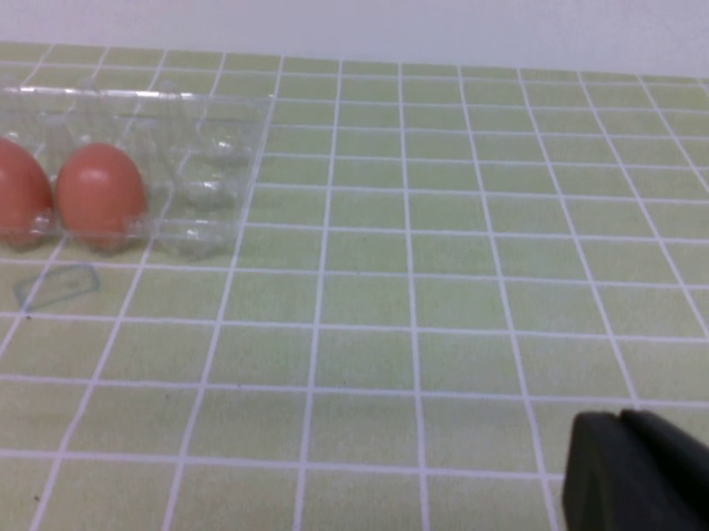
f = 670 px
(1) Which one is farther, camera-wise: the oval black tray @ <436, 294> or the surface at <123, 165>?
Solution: Not in the image.
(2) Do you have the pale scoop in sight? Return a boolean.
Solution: False
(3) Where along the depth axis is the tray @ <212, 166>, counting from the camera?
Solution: 42.5 centimetres.
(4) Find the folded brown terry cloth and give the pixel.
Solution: No folded brown terry cloth in this image.
